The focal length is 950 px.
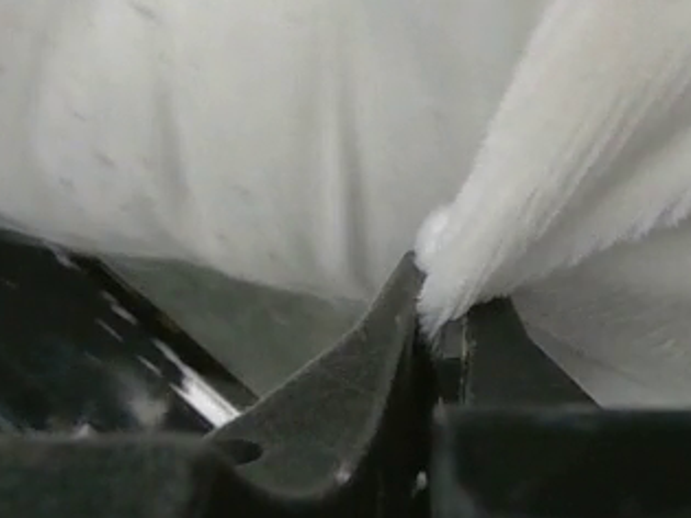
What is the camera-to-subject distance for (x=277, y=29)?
168 millimetres

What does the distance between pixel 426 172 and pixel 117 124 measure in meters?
0.070

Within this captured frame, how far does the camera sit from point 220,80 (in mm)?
178

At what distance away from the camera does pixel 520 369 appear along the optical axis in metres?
0.097

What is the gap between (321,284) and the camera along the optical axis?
7.48 inches

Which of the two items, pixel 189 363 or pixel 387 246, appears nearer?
pixel 387 246

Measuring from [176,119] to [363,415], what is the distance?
0.372 ft

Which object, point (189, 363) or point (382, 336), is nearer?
point (382, 336)

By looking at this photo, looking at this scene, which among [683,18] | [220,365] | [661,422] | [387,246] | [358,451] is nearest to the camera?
[661,422]

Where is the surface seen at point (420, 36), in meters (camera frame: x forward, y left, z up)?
(0.153, -0.012, 0.036)

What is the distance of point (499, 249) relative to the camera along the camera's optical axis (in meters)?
0.110

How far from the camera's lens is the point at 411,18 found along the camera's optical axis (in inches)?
6.01

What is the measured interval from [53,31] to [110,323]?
0.162 metres

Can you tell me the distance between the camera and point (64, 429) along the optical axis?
1.174 feet

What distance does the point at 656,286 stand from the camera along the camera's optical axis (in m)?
0.125

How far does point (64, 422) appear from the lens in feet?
1.174

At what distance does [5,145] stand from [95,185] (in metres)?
0.029

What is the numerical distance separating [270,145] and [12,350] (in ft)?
0.741

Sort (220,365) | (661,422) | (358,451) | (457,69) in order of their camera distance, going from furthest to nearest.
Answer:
(220,365) > (457,69) > (358,451) > (661,422)

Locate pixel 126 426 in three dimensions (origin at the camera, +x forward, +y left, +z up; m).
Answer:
(0.348, 0.073, -0.056)

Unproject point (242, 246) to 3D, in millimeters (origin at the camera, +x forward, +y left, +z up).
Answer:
(195, 20, 3)

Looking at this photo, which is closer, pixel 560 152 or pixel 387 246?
pixel 560 152

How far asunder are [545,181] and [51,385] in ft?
0.946
